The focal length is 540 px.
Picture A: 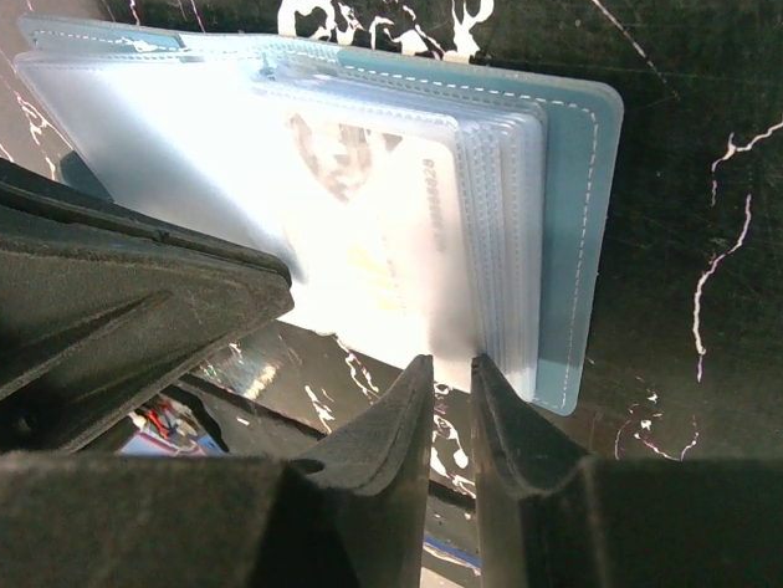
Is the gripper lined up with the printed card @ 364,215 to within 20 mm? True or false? false
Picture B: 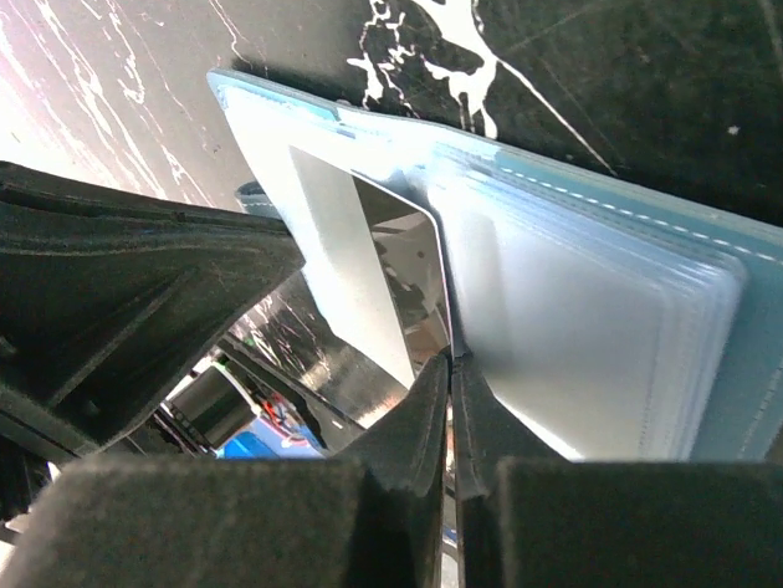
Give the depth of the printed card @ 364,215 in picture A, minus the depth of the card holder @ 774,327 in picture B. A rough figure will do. 48 mm
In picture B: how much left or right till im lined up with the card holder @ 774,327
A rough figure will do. right by 48 mm
